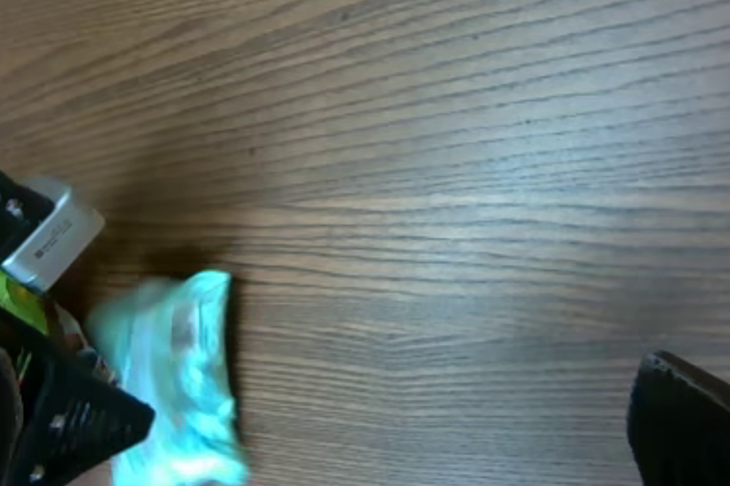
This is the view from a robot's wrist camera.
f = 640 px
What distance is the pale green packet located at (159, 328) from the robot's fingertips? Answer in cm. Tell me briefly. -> Straight-line range from the fingertips to the pale green packet located at (159, 328): 30.6cm.
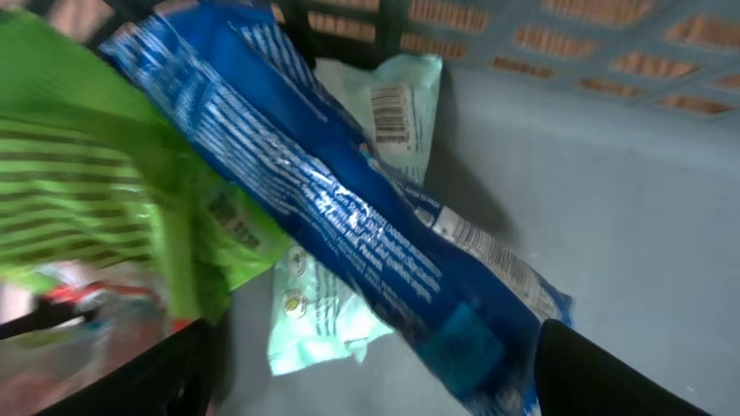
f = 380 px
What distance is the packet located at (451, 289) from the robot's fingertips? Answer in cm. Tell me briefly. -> Straight-line range from the fingertips to the packet located at (451, 289): 2.5cm.
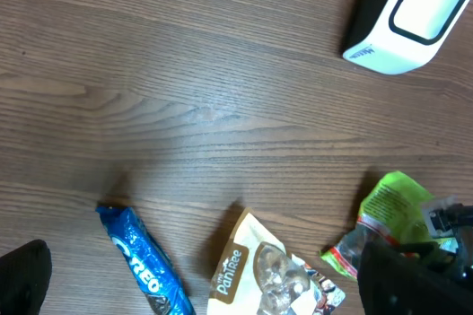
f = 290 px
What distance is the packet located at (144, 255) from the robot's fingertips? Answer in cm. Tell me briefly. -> Straight-line range from the fingertips to the packet located at (144, 255): 25.3cm.
